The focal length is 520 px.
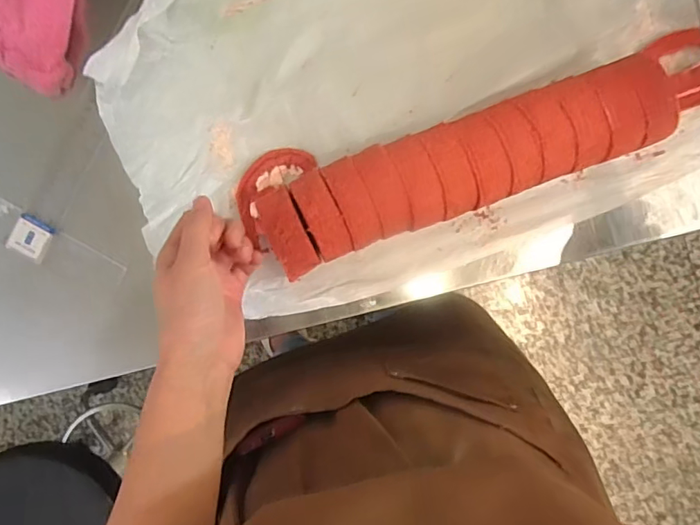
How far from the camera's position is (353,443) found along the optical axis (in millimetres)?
379

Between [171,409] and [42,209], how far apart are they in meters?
0.302

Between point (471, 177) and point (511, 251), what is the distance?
104 mm

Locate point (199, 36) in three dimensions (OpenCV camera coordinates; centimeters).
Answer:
(-14.4, -21.6, 48.0)

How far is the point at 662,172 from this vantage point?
50.7 cm

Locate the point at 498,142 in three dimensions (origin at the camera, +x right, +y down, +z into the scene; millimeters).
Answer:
(120, -99, 441)

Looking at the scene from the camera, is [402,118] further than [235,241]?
Yes

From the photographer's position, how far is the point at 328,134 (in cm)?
50.1

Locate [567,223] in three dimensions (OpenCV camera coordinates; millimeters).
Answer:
(200, -38, 510)

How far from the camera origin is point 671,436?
4.571 feet

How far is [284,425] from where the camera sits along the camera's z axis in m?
0.436

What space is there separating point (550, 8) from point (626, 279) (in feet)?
3.364

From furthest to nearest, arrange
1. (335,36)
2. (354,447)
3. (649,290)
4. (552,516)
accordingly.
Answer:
(649,290), (335,36), (354,447), (552,516)

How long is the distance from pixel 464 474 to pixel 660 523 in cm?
139.6

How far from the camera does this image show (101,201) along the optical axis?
1.622ft

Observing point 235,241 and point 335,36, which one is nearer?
point 235,241

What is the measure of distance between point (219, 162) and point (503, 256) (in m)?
0.285

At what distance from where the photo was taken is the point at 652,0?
495 millimetres

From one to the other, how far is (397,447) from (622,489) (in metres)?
1.273

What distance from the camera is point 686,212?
1.691 feet

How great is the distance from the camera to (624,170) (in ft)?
1.694

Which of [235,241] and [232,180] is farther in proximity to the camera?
[232,180]

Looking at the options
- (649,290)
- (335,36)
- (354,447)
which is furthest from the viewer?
(649,290)
